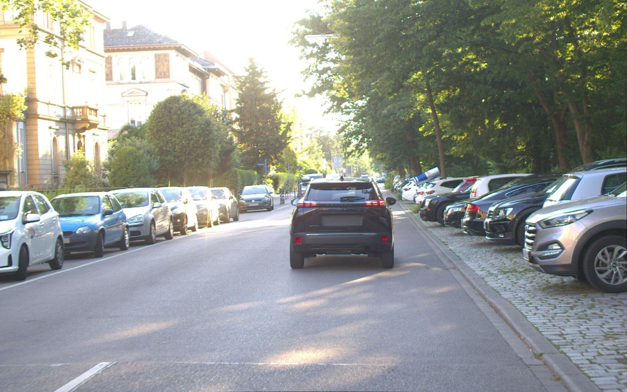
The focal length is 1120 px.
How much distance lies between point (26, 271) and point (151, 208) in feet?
36.1

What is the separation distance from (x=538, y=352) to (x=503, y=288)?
17.9 ft

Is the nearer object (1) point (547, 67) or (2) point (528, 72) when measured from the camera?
(1) point (547, 67)

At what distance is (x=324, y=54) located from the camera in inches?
3138

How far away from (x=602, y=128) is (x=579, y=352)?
34480 millimetres

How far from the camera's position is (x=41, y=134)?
59576 millimetres

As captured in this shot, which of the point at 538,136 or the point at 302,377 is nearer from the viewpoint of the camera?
the point at 302,377

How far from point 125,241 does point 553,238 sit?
13994mm

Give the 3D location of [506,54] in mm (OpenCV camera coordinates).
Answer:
(8651, -6082, 49670)

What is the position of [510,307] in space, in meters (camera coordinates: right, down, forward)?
(2.29, 1.32, 12.86)

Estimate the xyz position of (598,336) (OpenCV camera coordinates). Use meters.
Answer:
(2.70, 1.35, 10.54)

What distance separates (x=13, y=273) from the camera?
17909mm

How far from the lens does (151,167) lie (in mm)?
57967

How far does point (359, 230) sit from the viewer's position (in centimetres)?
1800

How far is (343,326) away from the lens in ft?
38.7

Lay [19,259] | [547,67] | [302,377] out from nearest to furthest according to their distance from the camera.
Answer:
[302,377]
[19,259]
[547,67]

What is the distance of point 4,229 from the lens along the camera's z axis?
18.2 m

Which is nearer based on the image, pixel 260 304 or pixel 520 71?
pixel 260 304

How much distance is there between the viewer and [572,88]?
3948cm

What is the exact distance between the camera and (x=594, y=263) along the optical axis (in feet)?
43.8

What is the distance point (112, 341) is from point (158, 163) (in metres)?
49.8

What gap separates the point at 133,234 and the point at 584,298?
49.0ft

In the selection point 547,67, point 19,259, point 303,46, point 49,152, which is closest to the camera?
point 19,259
